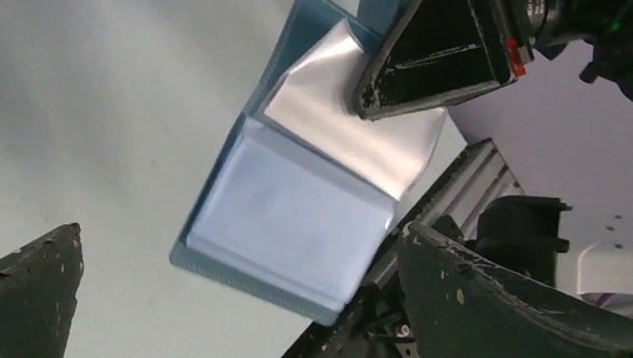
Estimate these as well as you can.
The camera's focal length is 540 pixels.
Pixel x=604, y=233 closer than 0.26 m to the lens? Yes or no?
No

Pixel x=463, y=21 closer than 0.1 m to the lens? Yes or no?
No

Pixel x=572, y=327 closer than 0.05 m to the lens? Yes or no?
No

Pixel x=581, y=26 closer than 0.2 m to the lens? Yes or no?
No

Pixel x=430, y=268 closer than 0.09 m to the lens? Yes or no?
No

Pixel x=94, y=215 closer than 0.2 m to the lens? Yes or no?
No

